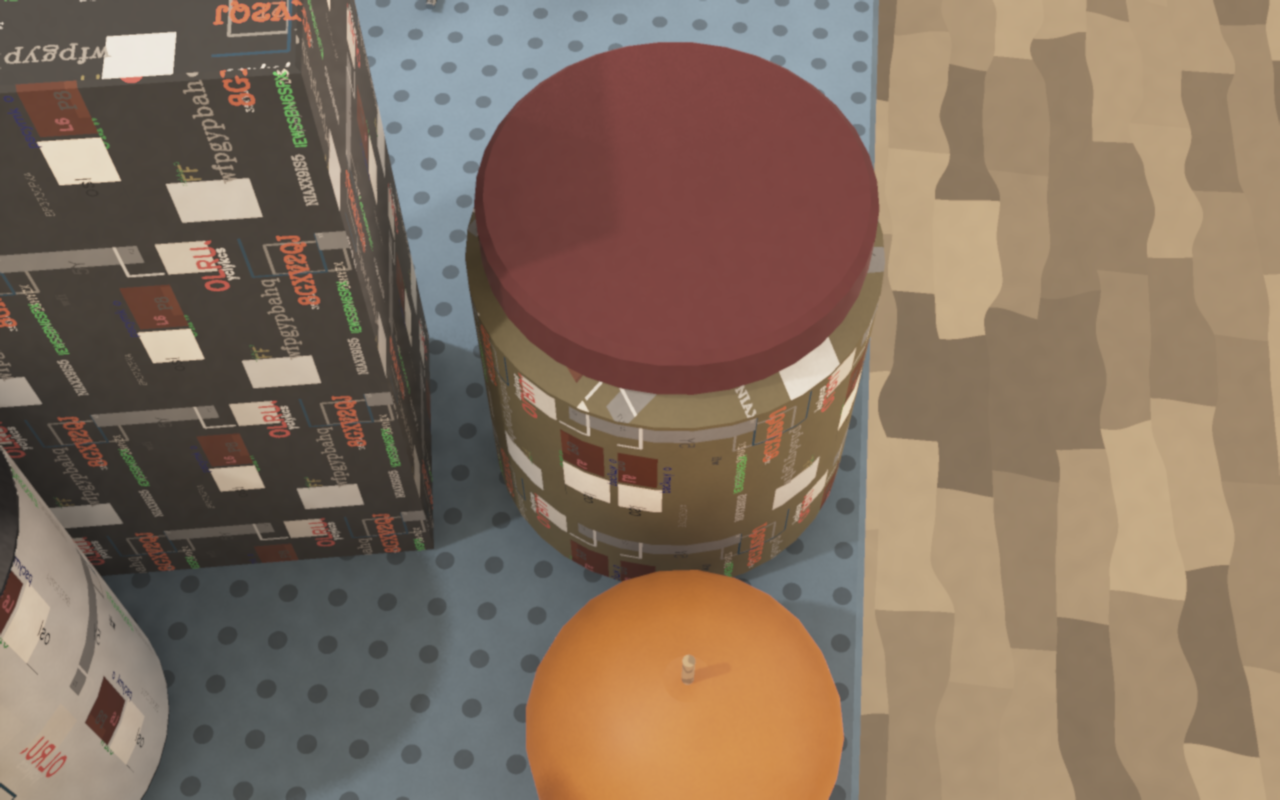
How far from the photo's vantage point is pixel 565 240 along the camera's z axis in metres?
0.304

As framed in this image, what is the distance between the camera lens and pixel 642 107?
32.1 centimetres

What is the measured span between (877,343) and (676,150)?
1062mm

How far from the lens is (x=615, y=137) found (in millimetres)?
317

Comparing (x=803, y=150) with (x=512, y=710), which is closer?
(x=803, y=150)

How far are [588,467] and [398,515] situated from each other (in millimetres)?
62

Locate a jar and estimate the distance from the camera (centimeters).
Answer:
(673, 305), 29.7 centimeters

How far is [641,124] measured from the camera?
319 millimetres

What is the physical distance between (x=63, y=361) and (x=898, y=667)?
0.987 meters

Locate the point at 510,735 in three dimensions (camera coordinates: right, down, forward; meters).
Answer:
(-0.031, 0.079, 0.363)

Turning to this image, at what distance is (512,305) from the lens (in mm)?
303

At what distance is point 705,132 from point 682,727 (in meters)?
0.121

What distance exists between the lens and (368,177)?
0.310m

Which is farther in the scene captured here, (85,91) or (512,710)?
(512,710)

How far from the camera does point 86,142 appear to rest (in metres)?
0.244

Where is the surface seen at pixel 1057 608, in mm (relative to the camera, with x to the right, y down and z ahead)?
(335, 167, 1232)

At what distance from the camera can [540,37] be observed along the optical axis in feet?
1.555

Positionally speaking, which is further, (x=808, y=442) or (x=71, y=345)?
(x=808, y=442)
